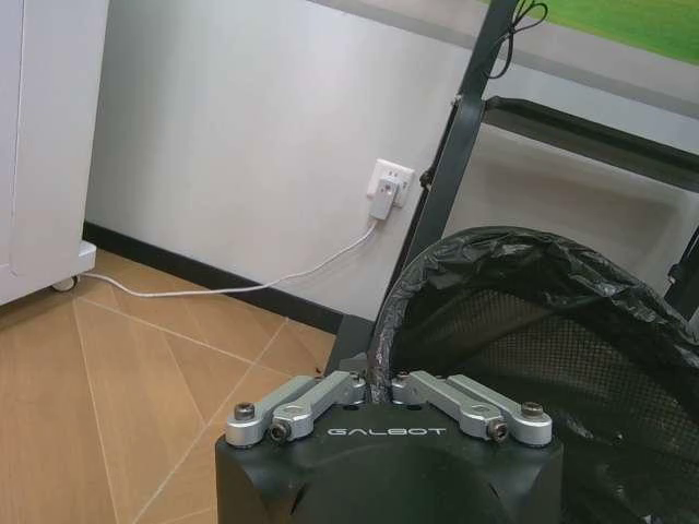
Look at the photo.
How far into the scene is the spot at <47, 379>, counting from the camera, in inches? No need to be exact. 26 in.
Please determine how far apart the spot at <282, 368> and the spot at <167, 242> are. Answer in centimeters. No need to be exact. Just about 47 cm.
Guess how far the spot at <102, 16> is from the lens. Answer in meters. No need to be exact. Its depth is about 0.70 m.
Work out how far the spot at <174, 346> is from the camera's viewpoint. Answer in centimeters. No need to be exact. Estimated at 83 cm.
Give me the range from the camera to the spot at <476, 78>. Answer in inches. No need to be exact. 29 in.
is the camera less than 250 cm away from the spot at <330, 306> Yes
